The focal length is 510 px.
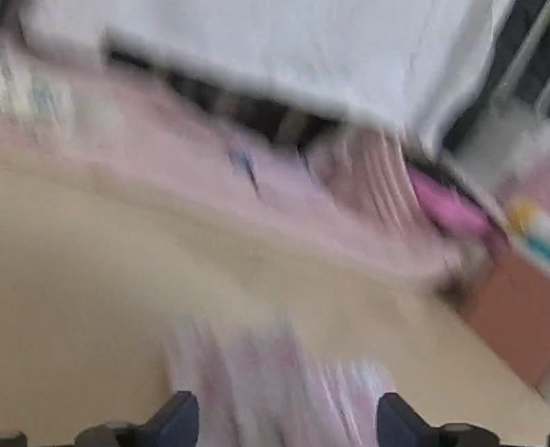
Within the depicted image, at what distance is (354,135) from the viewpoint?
862 mm

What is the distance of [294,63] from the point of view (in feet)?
2.546

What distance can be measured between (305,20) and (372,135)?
22.4 centimetres

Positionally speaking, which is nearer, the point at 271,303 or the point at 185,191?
the point at 271,303

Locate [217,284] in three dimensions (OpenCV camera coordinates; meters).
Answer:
(-0.048, 0.051, 0.424)

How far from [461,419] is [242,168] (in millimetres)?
492

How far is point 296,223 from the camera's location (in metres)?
0.682

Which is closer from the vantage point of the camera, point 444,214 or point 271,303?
point 271,303

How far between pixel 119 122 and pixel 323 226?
32.9cm

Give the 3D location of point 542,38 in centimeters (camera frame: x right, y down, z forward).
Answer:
(58.5, -43.1, 97.0)

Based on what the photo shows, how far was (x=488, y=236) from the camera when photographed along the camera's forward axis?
31.41 inches

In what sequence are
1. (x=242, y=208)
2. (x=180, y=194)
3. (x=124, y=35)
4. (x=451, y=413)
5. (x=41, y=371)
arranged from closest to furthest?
(x=41, y=371), (x=451, y=413), (x=180, y=194), (x=242, y=208), (x=124, y=35)

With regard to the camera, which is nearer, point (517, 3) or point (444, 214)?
point (444, 214)

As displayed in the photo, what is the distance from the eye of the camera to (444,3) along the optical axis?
2.629 ft

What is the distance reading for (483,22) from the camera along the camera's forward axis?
841 millimetres

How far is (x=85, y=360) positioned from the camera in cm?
25.2

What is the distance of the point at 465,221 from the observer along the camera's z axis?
0.792 m

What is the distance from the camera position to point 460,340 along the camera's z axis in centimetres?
60.8

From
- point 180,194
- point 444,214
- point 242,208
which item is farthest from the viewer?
point 444,214

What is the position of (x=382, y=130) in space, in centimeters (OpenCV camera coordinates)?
(17.8, -15.7, 82.7)

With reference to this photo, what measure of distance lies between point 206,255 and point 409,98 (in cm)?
53.7

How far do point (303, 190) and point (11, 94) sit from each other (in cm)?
45.9

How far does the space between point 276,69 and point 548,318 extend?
1.766 ft
